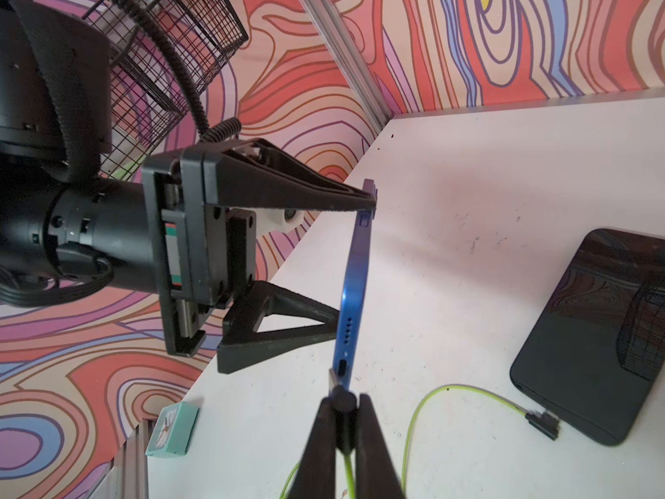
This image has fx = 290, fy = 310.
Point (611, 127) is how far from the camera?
291 millimetres
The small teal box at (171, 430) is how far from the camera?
424 millimetres
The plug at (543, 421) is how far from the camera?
202 millimetres
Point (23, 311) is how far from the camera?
424 millimetres
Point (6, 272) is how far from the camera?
159 millimetres
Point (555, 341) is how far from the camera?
222 millimetres
